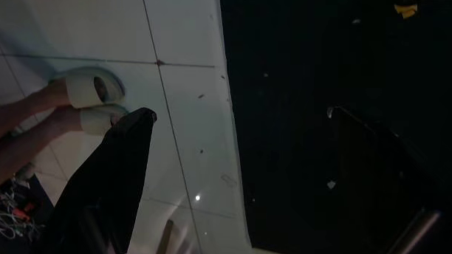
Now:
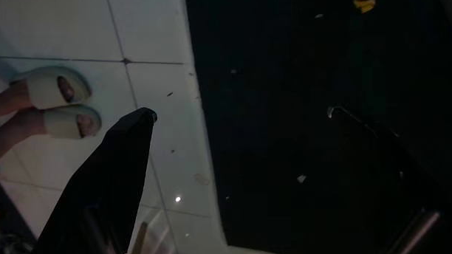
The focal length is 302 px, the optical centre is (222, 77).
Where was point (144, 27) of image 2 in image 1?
[178, 30]
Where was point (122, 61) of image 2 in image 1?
[156, 63]
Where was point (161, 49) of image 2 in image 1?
[194, 52]
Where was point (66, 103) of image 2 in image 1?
[101, 103]
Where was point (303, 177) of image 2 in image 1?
[333, 183]
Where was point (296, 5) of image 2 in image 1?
[333, 10]
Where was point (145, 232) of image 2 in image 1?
[171, 230]
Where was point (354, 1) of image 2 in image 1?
[395, 6]
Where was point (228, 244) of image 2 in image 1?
[252, 245]
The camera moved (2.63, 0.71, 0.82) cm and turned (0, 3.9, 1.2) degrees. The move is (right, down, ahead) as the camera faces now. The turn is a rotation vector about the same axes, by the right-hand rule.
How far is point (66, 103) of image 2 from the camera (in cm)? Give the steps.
Same point in image 1: (101, 103)
Lens distortion: small
Corrected for the turn = (101, 103) rotated by (0, -3.9, -1.2) degrees = (77, 107)
Shift in x = 77 - 66 = 11 px
Pixels from centre = 77 - 222 = -145 px
Depth = (focal length * move right - pixels from centre * move ahead) / shift = (302 * 2.63 - (-145) * 0.82) / 11 = (794.26 - (-118.9)) / 11 = 913.16 / 11 = 83.0 cm
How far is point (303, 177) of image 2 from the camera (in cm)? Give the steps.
Same point in image 1: (333, 183)
Lens distortion: small
Corrected for the turn = (333, 183) rotated by (0, -3.9, -1.2) degrees = (312, 179)
Shift in x = 312 - 303 = 9 px, too small to triangulate
Depth: about 77.2 cm
